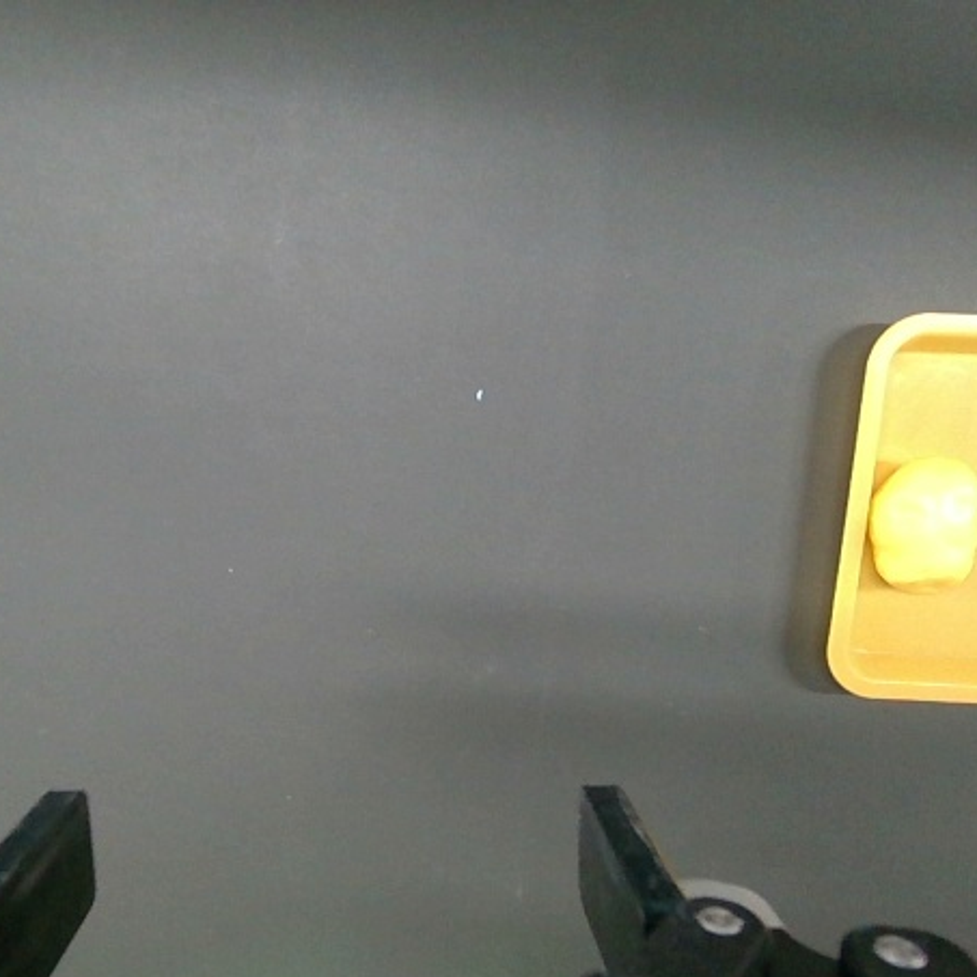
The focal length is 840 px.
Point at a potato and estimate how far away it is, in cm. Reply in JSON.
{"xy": [926, 525], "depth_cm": 53.6}
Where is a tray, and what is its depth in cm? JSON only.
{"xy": [956, 665], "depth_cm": 60.0}
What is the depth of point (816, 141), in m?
0.547
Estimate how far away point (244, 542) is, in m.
0.610
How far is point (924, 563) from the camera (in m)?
0.542
